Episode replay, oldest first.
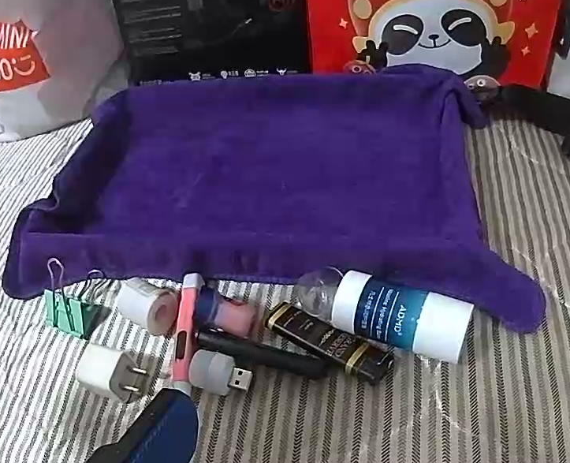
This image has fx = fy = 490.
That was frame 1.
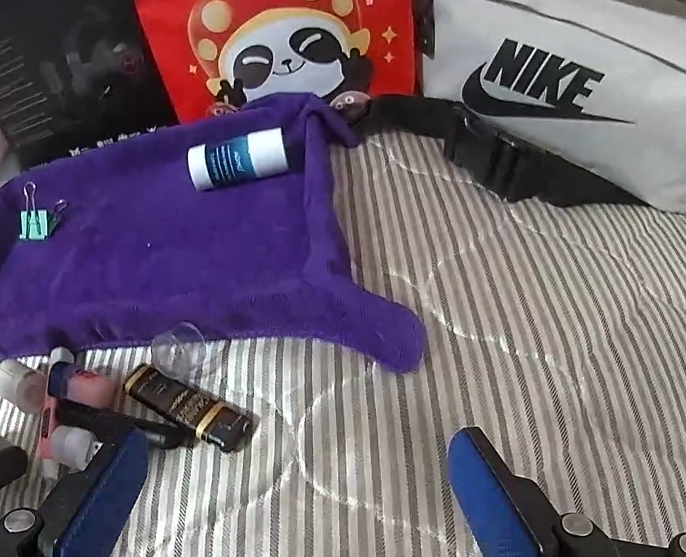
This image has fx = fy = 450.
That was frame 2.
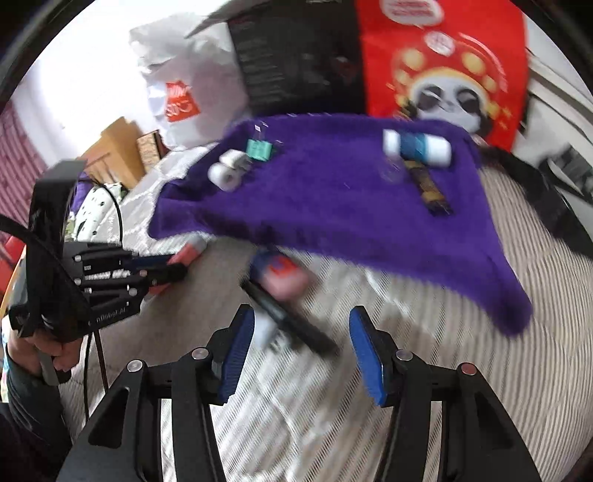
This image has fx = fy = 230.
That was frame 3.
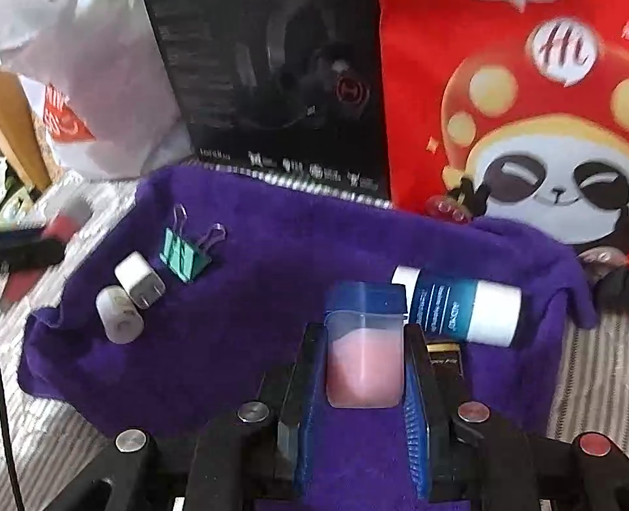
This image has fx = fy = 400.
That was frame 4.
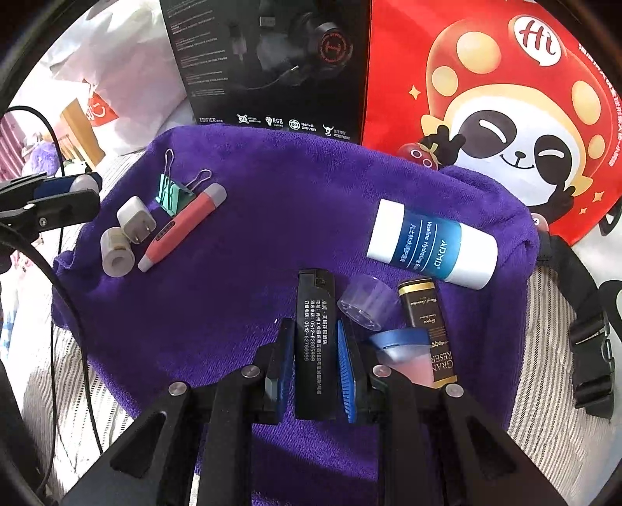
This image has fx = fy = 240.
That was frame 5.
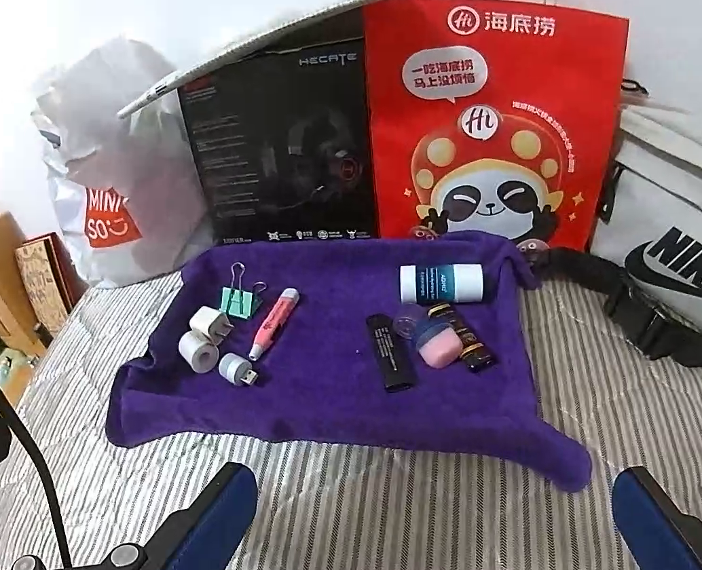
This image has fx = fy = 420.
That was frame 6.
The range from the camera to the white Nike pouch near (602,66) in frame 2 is 9.8 in.
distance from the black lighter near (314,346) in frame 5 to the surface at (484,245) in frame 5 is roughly 4.2 in
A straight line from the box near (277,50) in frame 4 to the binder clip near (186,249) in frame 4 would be 6.3 in long.
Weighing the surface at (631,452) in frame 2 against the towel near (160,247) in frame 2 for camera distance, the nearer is the surface at (631,452) in frame 2.
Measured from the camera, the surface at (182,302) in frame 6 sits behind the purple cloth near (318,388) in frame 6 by 3.1 in.
